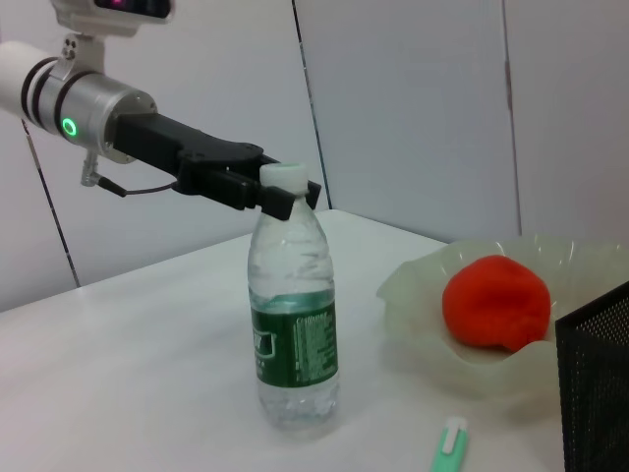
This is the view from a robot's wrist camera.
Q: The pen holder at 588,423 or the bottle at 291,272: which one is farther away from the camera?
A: The bottle sits farther back.
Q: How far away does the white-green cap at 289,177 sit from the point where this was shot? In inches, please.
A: Around 15.5 inches.
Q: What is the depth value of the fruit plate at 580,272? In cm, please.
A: I'd say 51.6 centimetres.
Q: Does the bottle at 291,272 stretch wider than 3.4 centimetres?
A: Yes
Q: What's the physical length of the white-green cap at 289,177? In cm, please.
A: My estimate is 3.1 centimetres.
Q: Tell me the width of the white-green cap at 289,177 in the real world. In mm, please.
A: Maybe 18 millimetres.
